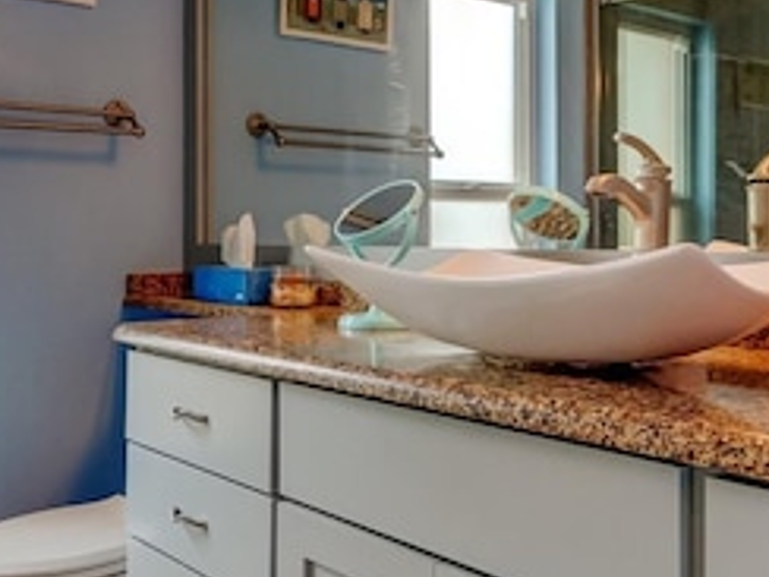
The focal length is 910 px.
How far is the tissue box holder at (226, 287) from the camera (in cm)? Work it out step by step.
Opposite edges: (190, 281), (271, 288)
Physical size ≈ 19.3 cm
Apparent size = √((271 - 190)² + (288 - 281)²) = 81 px
Depth = focal length · physical size / apparent size = 910 · 19.3 / 81 = 216.8 cm
